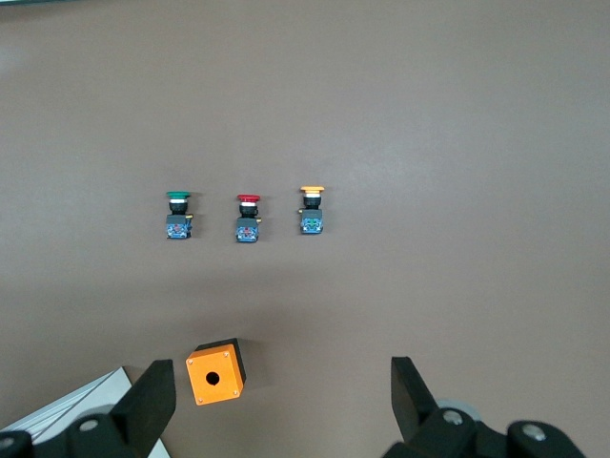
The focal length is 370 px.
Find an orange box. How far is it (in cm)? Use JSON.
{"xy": [214, 366], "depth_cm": 58.6}
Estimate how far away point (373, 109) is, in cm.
61.6
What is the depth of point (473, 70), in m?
0.609
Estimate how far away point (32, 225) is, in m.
0.637
